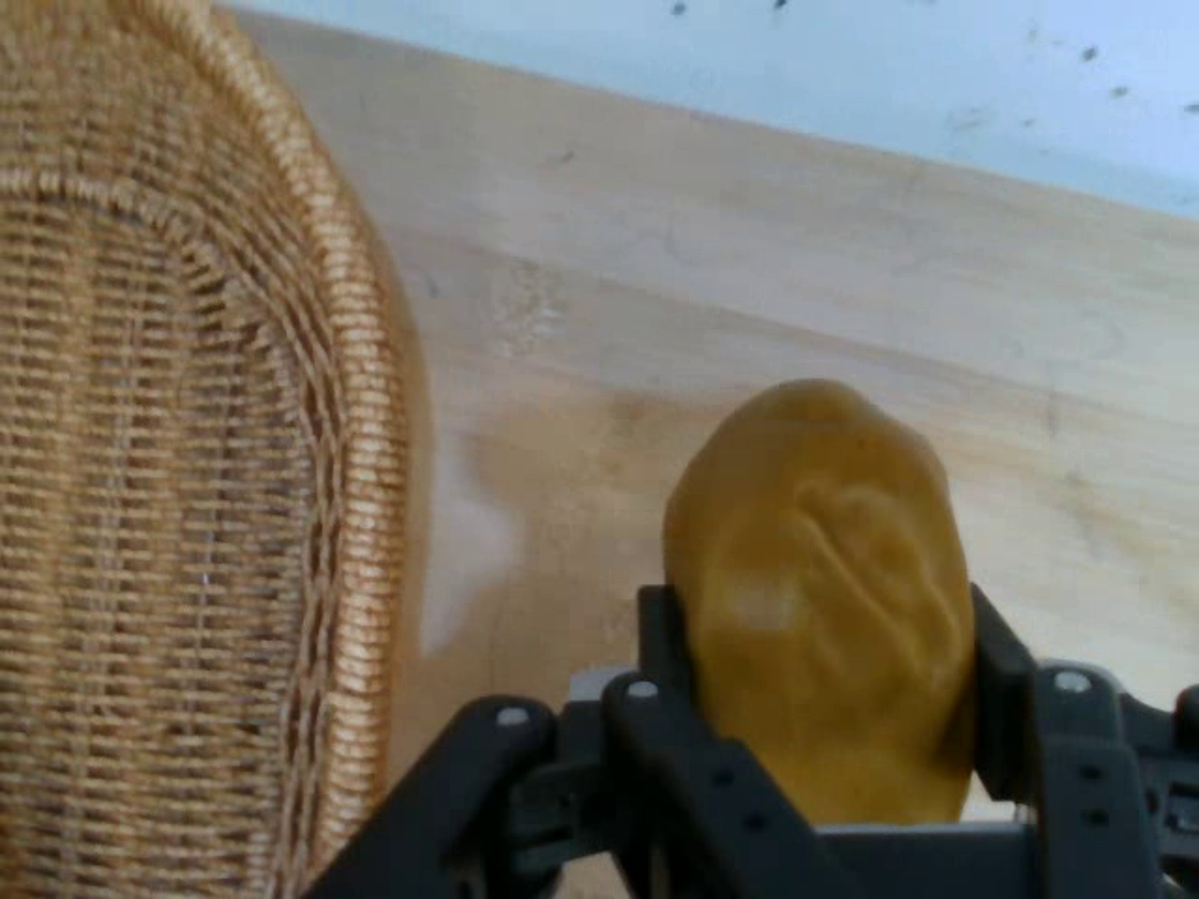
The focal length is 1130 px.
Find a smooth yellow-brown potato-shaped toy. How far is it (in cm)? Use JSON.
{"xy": [823, 600], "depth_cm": 15.1}
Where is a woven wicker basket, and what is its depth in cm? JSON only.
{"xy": [208, 471], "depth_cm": 28.3}
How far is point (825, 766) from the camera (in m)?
0.15
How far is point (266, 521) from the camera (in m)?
0.28
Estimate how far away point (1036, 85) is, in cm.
27.9
